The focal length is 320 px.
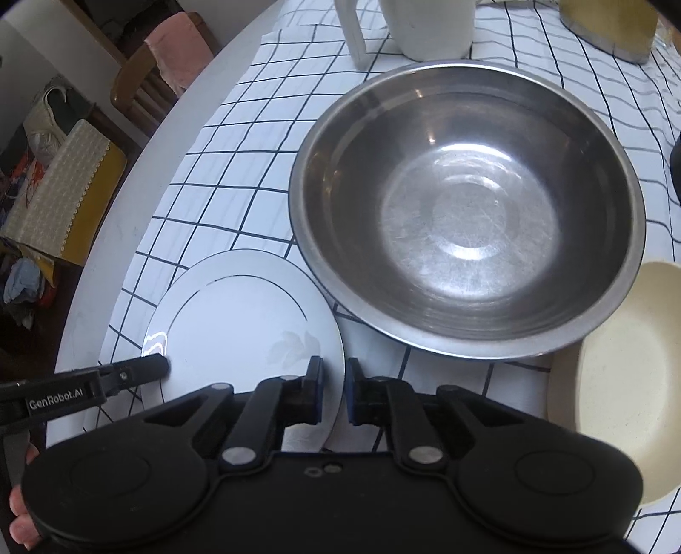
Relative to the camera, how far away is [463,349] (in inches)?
4.15

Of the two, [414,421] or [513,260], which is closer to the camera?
[414,421]

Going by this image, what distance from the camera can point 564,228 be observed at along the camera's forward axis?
14.6cm

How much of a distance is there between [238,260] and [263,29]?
1.370ft

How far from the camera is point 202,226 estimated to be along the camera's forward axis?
0.240m

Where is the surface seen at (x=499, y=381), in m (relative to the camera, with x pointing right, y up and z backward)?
(0.086, -0.047, -0.144)

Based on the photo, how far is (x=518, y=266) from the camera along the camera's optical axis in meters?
0.159

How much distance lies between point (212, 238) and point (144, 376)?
0.116 m

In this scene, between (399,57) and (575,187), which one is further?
(399,57)

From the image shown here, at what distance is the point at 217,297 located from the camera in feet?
0.674

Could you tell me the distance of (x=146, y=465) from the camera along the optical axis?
47 millimetres

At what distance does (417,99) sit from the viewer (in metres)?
0.170

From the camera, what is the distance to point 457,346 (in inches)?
4.19

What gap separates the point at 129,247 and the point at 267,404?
0.905ft

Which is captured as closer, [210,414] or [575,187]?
[210,414]

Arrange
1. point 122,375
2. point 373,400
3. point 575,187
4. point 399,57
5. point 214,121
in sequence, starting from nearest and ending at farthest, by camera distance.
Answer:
point 373,400, point 575,187, point 122,375, point 399,57, point 214,121

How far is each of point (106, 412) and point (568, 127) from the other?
40.6 centimetres

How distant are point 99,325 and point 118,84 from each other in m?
0.634

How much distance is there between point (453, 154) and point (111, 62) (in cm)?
203.9

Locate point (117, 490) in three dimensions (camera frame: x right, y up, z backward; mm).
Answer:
(-39, -35, -38)

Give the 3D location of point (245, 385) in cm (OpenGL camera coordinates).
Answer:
(-5.4, -5.8, -18.2)

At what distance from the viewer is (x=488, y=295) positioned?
0.160m

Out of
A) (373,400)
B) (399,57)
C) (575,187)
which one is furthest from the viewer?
(399,57)
